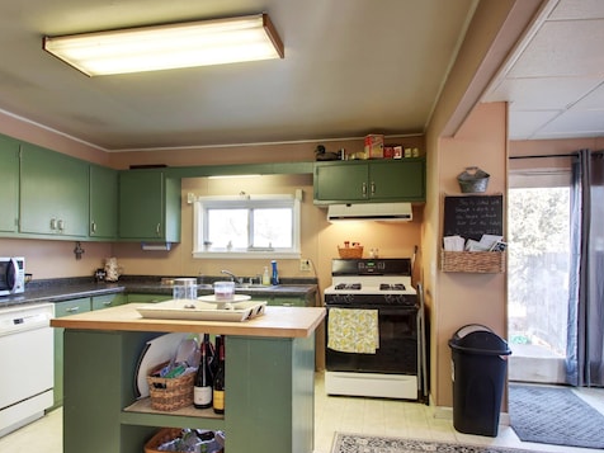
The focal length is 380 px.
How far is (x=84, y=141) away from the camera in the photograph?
419 centimetres

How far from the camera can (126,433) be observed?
5.52 feet

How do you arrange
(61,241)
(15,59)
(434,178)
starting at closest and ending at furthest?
(15,59)
(434,178)
(61,241)

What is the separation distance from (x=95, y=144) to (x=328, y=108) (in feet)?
9.03

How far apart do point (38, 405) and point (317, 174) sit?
2.95m

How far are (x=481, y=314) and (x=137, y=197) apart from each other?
140 inches

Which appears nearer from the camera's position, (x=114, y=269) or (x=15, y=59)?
(x=15, y=59)

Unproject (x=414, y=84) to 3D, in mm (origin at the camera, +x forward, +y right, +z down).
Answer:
(2732, 796, -1002)

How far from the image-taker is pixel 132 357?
1.74 metres

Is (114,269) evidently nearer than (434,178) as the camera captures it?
No

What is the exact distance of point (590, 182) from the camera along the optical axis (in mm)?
3494

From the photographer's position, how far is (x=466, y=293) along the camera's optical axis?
111 inches

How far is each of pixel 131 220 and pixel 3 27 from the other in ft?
7.72

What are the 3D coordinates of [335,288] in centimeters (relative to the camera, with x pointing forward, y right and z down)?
(355, 32, 59)

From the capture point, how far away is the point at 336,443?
7.98ft

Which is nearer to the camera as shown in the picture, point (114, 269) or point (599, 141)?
point (599, 141)

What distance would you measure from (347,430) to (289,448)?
1.29m

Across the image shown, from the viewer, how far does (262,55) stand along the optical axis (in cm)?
220

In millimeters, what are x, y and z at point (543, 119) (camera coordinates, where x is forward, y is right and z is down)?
(3161, 1990, -873)

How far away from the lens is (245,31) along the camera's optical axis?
6.52ft

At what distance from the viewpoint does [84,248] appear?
13.6 feet

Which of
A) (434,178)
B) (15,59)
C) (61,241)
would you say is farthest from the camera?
(61,241)

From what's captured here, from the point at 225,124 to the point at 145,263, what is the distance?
194 cm
